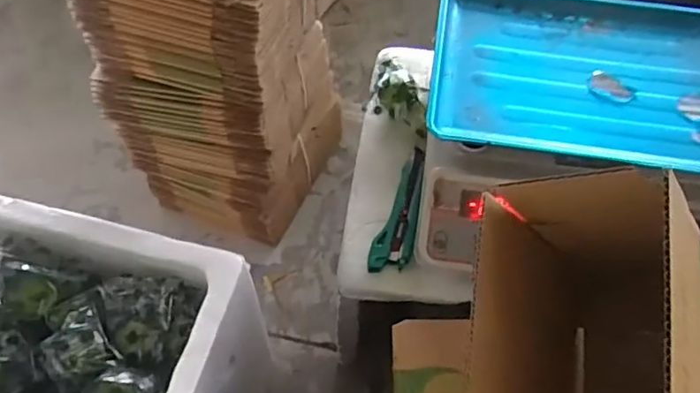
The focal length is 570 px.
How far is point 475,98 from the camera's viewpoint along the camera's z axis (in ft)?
1.903

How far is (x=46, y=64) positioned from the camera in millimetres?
1232

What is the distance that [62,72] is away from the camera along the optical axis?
121.5cm

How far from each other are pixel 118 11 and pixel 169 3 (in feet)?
0.228

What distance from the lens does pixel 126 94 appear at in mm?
743

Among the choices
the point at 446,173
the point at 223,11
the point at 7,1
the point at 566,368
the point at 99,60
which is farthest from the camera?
the point at 7,1

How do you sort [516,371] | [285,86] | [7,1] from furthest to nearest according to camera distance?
[7,1] > [285,86] > [516,371]

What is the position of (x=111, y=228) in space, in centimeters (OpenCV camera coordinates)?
(-23.9, 3.4, 59.0)

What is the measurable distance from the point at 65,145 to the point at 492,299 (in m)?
1.005

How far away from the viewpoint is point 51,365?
54.6cm

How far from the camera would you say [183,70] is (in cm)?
69.7

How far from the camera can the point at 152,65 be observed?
70.6cm

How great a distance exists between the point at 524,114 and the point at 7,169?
944mm

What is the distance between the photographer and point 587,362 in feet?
1.381

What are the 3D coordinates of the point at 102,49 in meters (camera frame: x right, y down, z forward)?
(-0.293, -0.173, 0.710)

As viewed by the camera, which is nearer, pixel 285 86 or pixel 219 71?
pixel 219 71

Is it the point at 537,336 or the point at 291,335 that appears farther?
the point at 291,335

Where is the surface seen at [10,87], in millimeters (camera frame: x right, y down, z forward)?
(-676, -213, 1198)

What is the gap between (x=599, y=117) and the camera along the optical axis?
1.900ft

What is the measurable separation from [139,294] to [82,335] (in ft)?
0.204

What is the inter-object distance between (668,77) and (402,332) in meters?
0.403

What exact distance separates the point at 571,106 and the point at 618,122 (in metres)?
0.050

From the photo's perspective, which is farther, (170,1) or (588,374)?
(170,1)
